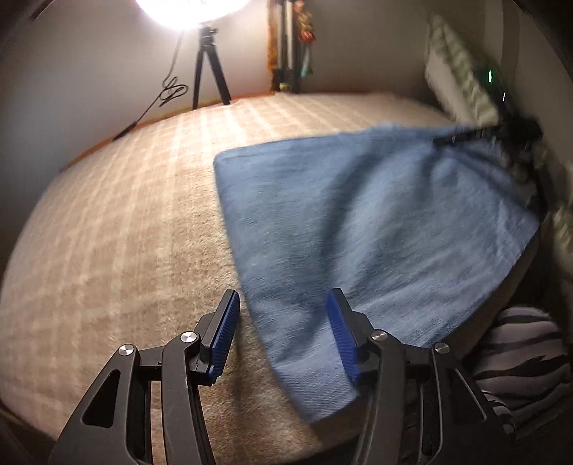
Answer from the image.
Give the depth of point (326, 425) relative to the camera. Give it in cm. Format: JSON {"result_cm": 8.4}
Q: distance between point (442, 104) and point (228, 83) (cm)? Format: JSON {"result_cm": 69.7}
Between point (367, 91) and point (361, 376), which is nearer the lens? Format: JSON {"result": "point (361, 376)"}
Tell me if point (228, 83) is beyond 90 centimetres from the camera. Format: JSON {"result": false}
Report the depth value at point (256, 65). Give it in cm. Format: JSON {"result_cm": 41.8}
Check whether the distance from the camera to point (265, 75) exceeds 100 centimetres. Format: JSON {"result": false}
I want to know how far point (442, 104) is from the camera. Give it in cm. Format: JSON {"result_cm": 50.4}
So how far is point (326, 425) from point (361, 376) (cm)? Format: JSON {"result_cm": 5.9}
